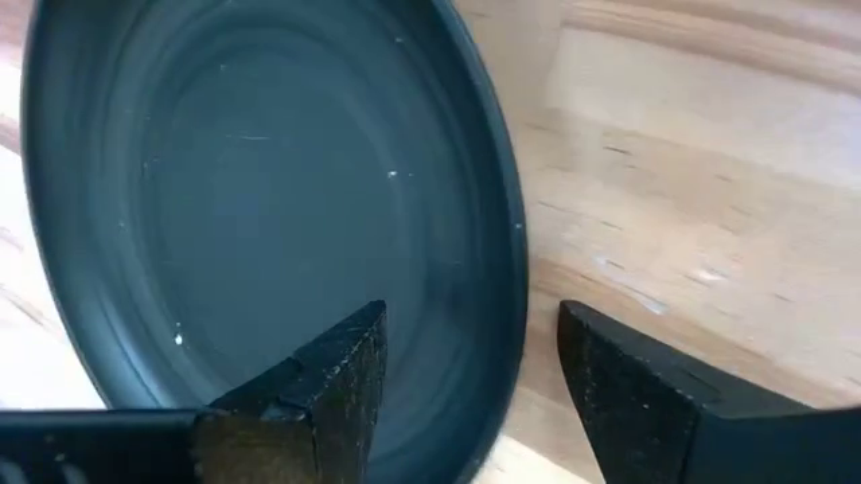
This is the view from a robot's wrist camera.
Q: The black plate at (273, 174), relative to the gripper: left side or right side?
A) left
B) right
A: A
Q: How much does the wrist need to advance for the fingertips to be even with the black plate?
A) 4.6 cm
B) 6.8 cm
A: A
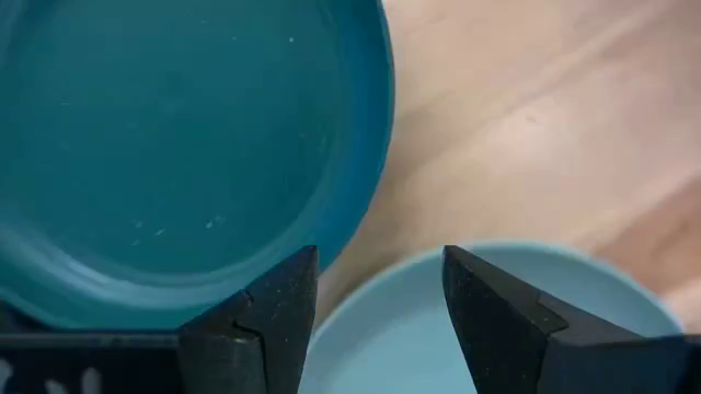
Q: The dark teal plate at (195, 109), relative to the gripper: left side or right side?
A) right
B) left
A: B
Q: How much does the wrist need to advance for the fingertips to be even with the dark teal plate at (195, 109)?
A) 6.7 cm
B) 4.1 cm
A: A
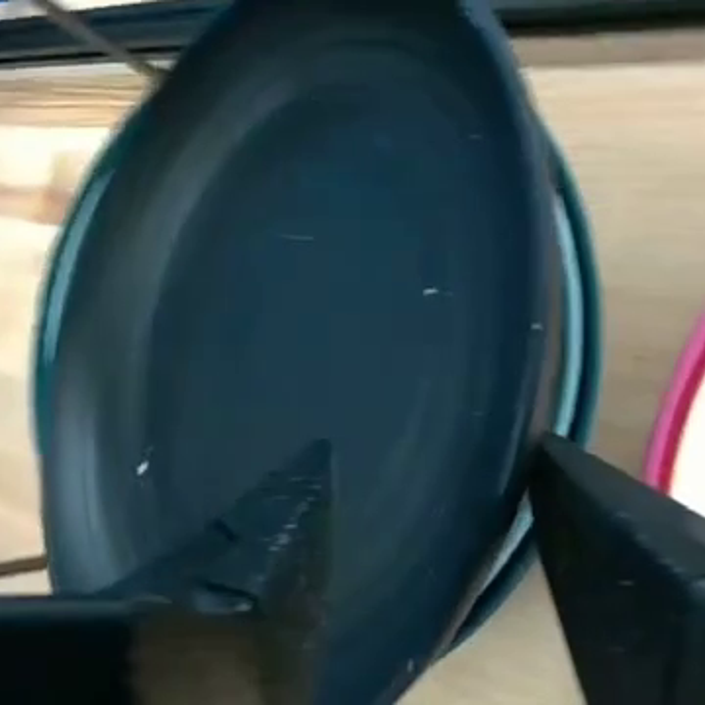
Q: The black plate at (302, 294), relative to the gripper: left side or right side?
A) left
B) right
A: A
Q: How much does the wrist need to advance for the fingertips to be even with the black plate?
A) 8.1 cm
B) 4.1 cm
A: A
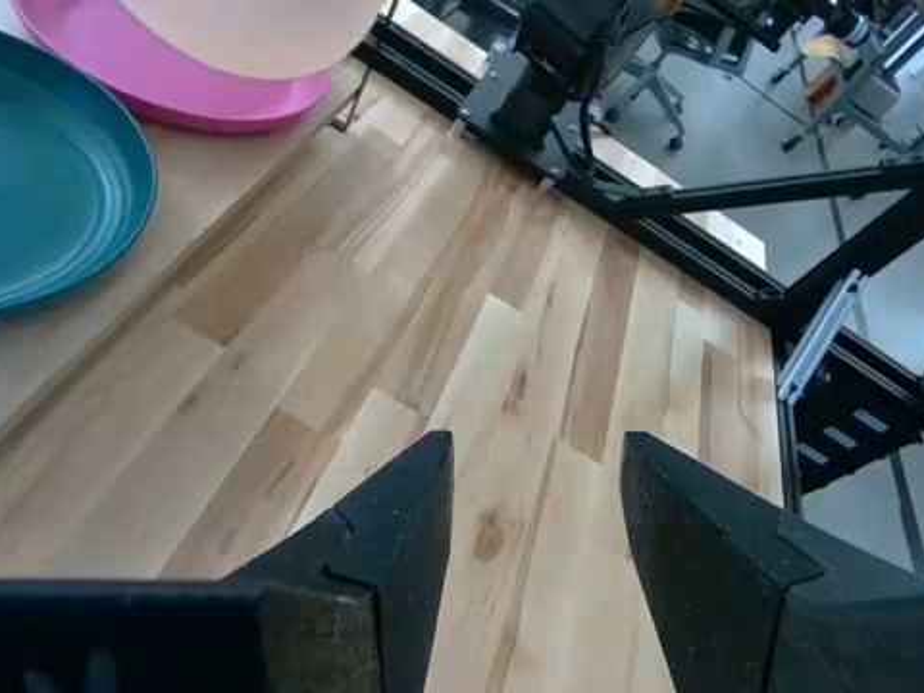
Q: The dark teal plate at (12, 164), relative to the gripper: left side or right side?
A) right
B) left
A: B
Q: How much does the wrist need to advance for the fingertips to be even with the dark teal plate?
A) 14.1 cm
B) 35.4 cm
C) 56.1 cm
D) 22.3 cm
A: D
